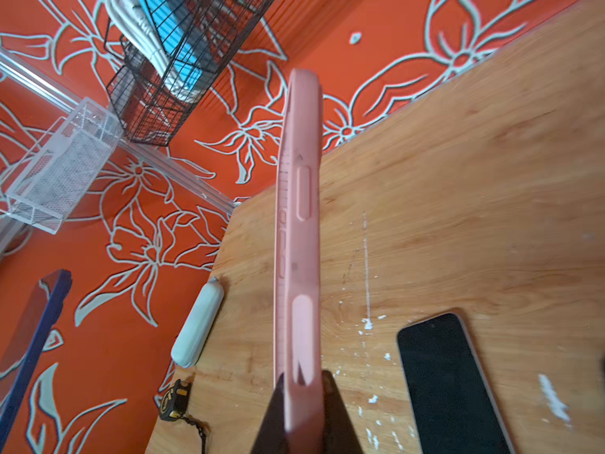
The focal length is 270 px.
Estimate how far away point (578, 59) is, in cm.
29.7
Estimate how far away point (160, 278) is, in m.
0.756
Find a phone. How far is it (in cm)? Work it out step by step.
Pixel: (467, 447)
Edges: (415, 420), (491, 393)
Size in pixels = sqrt((491 - 415)^2 + (420 - 393)^2) = 81 px
Real size ≈ 7.0 cm
Depth = focal length * real size / size in pixels = 270 * 7.0 / 81 = 23.3 cm
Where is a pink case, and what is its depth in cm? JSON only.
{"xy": [292, 336], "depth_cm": 7.0}
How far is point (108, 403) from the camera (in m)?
0.622
